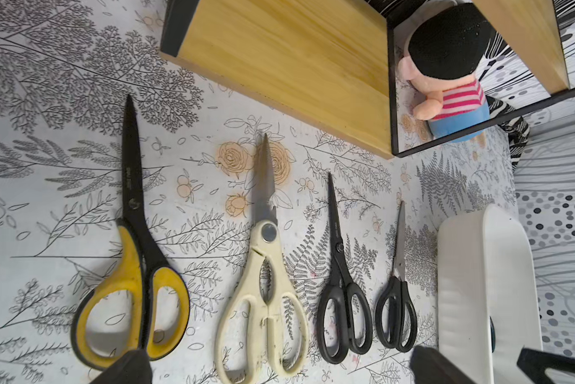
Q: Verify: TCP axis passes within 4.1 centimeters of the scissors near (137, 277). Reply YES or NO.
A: NO.
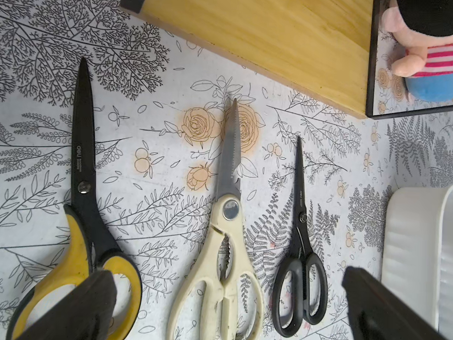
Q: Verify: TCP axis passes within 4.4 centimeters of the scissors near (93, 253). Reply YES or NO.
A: NO.
